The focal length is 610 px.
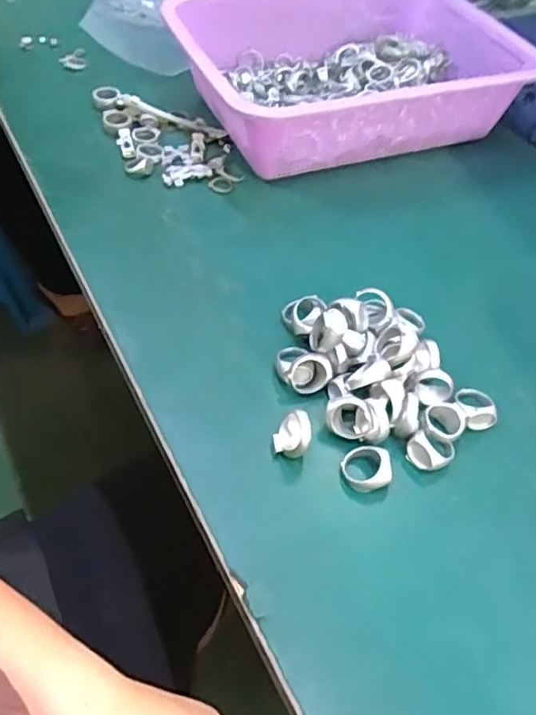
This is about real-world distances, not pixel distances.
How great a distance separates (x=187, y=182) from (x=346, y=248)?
0.143 metres

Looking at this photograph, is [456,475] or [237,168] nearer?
[456,475]

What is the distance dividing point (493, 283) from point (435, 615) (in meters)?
0.276

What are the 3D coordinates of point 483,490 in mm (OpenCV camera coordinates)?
(121, 75, 344)

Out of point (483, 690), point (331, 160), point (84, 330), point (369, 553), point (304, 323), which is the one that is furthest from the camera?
point (84, 330)

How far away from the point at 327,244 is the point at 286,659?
298 millimetres

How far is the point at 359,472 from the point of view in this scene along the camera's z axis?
33.9 centimetres

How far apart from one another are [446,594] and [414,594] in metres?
0.017

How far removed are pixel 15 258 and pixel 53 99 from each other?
0.648 meters

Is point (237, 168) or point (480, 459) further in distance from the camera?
point (237, 168)

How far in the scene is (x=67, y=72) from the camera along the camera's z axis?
1.972 ft

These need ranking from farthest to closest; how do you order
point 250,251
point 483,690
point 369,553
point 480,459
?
point 250,251 → point 480,459 → point 369,553 → point 483,690

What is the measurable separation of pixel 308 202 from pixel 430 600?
321mm

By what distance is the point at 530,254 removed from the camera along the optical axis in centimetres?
50.6

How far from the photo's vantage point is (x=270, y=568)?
0.310 m

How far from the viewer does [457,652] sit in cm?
29.1

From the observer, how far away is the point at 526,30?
2.114 feet

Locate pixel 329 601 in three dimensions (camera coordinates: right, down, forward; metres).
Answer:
(0.030, 0.119, 0.301)

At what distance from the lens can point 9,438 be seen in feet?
3.877

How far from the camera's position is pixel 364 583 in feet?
1.010

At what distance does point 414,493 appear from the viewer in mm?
340

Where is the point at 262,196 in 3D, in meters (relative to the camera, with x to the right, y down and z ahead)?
(-0.004, -0.135, 0.503)
